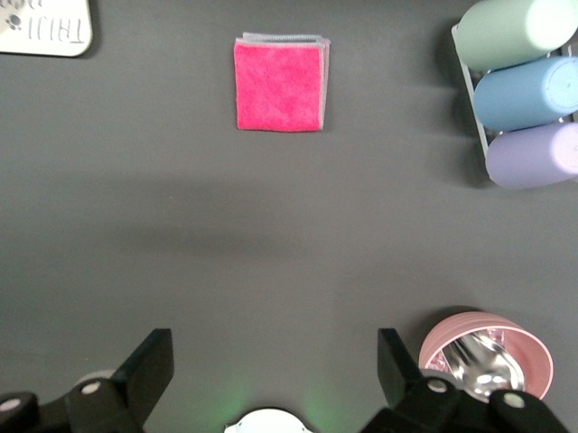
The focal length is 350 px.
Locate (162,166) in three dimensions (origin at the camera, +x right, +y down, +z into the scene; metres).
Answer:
(-0.197, -0.078, 0.527)

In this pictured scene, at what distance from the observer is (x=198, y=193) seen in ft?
1.77

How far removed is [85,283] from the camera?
23.54 inches

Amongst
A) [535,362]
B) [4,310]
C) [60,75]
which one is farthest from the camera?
[4,310]

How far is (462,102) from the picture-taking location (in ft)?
1.58

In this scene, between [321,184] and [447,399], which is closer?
[447,399]

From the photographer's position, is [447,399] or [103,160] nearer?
[447,399]

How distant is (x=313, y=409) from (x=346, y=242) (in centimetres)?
35.0

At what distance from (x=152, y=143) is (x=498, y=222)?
539 mm

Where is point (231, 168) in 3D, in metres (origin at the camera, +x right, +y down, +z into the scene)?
(-0.091, -0.074, 0.524)

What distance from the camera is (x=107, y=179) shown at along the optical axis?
537mm

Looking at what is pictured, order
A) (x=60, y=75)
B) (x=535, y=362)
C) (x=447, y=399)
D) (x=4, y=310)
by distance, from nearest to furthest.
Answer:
(x=447, y=399) < (x=60, y=75) < (x=535, y=362) < (x=4, y=310)

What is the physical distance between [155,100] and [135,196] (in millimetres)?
151

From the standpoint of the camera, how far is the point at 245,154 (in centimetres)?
51.6

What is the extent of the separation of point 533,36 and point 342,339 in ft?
1.64

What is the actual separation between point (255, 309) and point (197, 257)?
134 millimetres

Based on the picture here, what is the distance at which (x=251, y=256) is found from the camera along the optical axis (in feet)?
1.87

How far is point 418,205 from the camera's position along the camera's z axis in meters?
0.53

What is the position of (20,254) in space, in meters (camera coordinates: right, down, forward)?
(-0.458, 0.063, 0.584)

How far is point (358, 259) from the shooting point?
0.56 meters

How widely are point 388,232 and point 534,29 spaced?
30.9cm

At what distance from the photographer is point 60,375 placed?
0.67m

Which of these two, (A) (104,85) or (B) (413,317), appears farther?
(B) (413,317)
